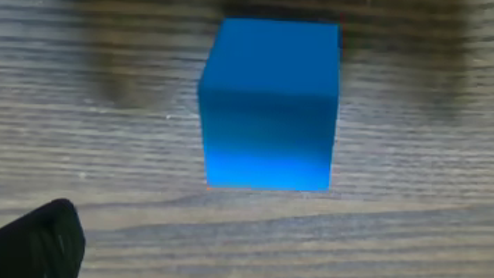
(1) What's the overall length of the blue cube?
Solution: around 1.4 inches
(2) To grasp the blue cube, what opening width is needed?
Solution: 1.0 inches, roughly.
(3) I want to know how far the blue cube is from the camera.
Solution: Around 3.2 inches.
